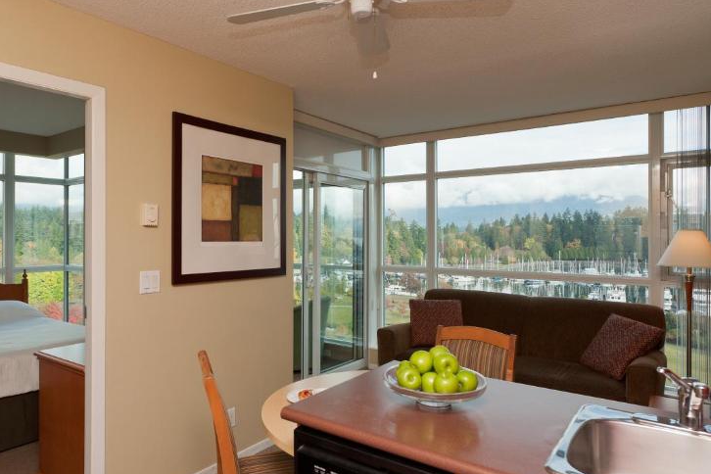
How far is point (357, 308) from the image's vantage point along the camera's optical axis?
5.40 metres

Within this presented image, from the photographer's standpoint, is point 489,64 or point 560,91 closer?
point 489,64

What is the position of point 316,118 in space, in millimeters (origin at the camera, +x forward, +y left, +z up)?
(4558, 358, 1063)

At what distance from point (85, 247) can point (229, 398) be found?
1340 mm

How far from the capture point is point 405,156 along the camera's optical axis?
18.2 feet

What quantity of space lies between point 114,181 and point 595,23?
2559 millimetres

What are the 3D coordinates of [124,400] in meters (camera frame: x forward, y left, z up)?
(2.51, 1.19, -0.84)

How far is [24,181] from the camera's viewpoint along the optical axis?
518cm

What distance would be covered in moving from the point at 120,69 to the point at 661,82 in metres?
3.55

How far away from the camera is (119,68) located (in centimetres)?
249

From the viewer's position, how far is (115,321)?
8.05 feet

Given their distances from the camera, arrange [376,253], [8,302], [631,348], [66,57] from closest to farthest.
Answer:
[66,57], [631,348], [8,302], [376,253]

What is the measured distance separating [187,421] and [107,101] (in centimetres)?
182

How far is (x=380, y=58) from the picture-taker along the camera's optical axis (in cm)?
305

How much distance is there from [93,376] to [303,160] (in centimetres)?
259

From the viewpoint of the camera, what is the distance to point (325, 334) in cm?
489

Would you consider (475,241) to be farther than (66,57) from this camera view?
Yes

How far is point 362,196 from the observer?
547 centimetres

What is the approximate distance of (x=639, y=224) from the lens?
14.2ft

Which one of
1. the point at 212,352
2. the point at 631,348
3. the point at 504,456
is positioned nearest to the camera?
the point at 504,456

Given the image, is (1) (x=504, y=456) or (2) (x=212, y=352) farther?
(2) (x=212, y=352)

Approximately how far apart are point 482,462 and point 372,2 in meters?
1.49

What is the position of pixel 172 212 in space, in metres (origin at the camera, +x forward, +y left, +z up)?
(2.76, 1.02, 0.14)
